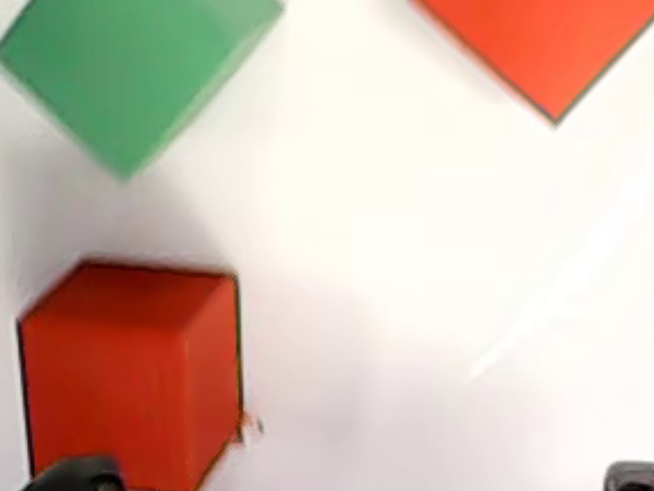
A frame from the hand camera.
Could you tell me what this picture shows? It shows a close view of a few red and green blocks on a shiny white surface, with small dark gripper tips at the bottom corners.
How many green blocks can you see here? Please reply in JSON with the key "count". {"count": 1}
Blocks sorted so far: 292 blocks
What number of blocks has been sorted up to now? 292 blocks
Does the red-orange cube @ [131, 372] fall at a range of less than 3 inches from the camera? No
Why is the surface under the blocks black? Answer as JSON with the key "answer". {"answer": "The surface isn't black; it is white."}
